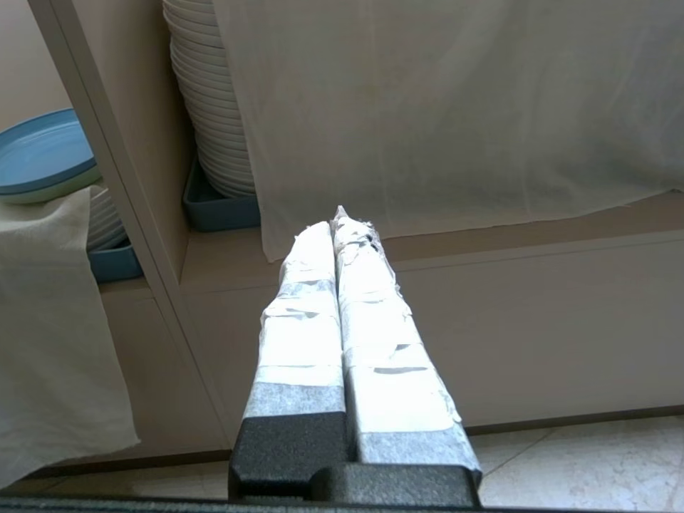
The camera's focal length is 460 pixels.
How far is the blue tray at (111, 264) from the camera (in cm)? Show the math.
Physical size ≈ 5.0 cm
Edges: (92, 272), (135, 256)
Size in pixels = √((135 − 92)² + (272 − 256)²) = 46 px
Depth = focal length × physical size ÷ size in pixels = 460 × 5.0 ÷ 46 = 50.0 cm
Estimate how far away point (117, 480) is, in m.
0.708
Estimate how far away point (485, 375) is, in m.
0.590
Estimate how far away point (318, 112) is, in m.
0.453
